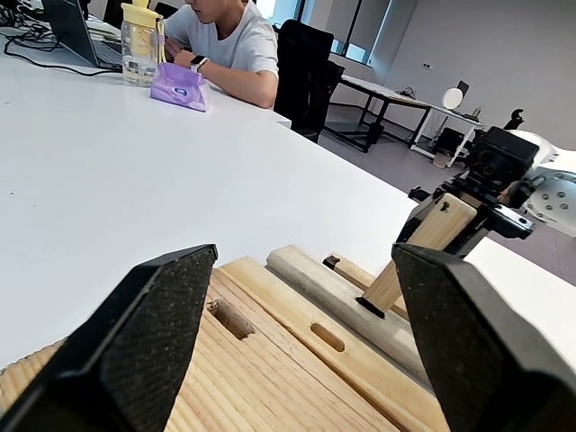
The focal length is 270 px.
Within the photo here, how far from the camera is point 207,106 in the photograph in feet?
2.096

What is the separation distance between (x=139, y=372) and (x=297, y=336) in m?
0.153

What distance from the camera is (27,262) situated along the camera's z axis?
21.0 centimetres

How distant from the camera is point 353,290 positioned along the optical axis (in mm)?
258

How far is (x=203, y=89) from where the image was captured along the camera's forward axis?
0.618m

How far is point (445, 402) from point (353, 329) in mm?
181

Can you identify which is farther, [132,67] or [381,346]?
[132,67]

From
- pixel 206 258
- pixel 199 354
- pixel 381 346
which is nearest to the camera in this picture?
pixel 206 258

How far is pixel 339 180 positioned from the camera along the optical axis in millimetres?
531

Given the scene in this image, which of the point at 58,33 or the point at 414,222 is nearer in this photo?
the point at 414,222

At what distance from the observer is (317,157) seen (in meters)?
0.609

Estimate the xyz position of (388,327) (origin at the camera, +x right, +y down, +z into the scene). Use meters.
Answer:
(0.080, 0.080, 0.233)

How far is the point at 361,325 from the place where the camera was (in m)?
0.234

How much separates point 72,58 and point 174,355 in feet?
2.861

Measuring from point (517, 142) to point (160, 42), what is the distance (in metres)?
0.715

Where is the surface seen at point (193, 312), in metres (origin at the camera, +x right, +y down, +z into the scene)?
(-0.030, 0.024, 0.082)

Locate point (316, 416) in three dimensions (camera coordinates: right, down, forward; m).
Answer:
(0.012, 0.104, 0.155)

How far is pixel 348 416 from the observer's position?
0.161 metres

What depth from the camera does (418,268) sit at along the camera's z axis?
0.259 feet

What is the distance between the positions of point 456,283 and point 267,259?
0.223 m

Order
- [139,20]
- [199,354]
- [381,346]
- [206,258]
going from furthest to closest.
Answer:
[139,20], [381,346], [199,354], [206,258]

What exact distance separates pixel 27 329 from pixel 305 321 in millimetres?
185
